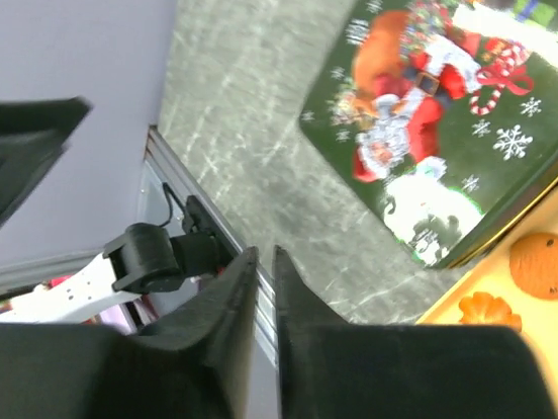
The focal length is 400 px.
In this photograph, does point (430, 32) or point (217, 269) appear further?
point (217, 269)

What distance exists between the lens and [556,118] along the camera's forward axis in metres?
0.190

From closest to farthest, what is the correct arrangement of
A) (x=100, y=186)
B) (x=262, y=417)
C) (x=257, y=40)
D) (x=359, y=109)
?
(x=359, y=109), (x=257, y=40), (x=262, y=417), (x=100, y=186)

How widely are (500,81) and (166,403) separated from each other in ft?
0.738

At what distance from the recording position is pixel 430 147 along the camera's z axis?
24.2 cm

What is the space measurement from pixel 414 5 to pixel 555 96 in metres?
0.101

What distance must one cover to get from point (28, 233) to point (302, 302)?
0.802 metres

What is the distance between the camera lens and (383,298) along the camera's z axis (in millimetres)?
370

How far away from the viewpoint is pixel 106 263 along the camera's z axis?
1.656 feet

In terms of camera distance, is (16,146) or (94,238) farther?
(94,238)

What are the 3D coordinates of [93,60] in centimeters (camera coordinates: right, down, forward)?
(-28.9, -23.2, 61.2)

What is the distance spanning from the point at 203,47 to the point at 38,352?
1.936 ft

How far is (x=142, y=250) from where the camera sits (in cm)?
49.8

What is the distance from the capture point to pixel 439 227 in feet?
0.793

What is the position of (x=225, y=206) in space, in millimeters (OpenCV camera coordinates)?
(-76, -4, 570)

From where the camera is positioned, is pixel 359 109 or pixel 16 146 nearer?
pixel 16 146

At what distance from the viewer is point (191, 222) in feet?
2.067

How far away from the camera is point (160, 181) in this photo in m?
0.733

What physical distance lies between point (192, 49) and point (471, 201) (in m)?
0.496

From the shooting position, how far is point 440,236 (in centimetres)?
24.2

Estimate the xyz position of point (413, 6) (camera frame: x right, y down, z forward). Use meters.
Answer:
(0.083, -0.125, 0.242)

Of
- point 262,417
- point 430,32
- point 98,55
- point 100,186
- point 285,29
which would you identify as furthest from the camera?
point 100,186

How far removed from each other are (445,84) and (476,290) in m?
0.156
